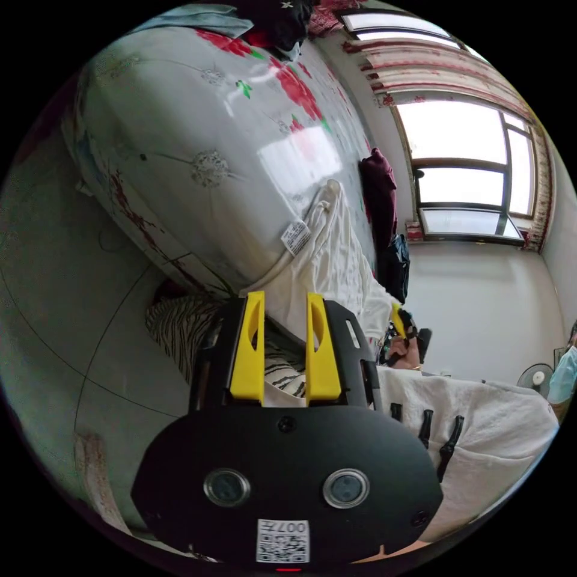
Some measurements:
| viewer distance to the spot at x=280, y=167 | 20.0 cm. |
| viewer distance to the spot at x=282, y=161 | 20.2 cm. |
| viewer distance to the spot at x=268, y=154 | 18.0 cm. |
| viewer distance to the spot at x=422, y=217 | 190.5 cm. |
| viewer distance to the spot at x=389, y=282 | 99.4 cm. |
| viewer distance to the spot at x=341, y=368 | 7.1 cm. |
